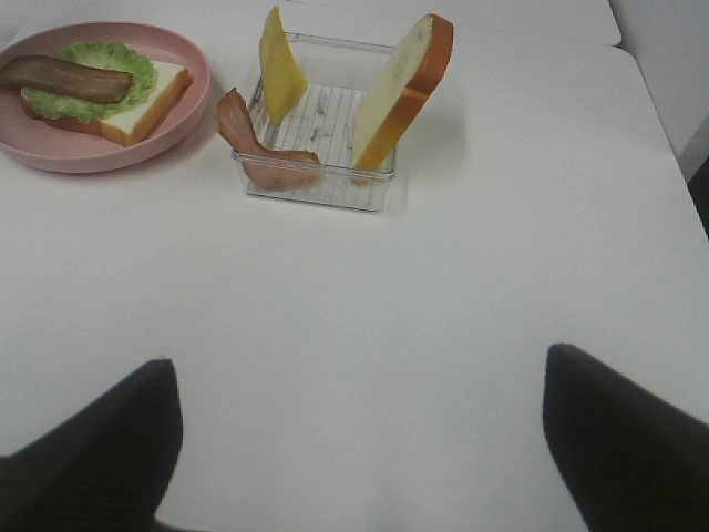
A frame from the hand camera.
From where the fingers are now, what move reaches the bread slice seen at x=414, y=69? Give all three directions. Measure in centimeters. Reply in plain English.

5.2 centimeters right, 4.8 centimeters up and 33.6 centimeters forward in the gripper frame.

